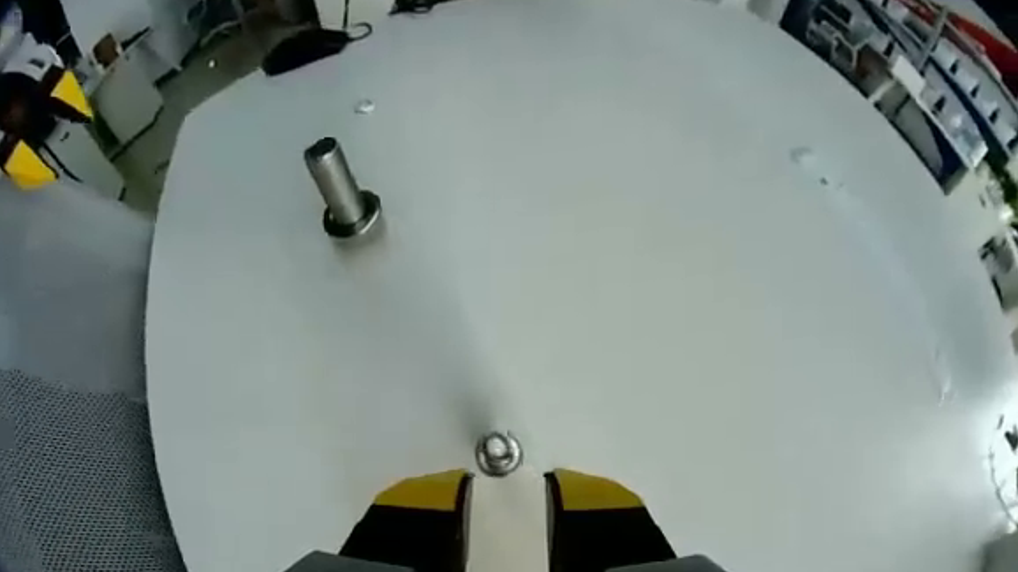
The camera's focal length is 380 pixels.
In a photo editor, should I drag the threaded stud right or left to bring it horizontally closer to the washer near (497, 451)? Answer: Right.
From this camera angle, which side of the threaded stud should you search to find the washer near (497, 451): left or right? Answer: Right.
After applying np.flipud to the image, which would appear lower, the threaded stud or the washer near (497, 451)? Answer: The threaded stud.
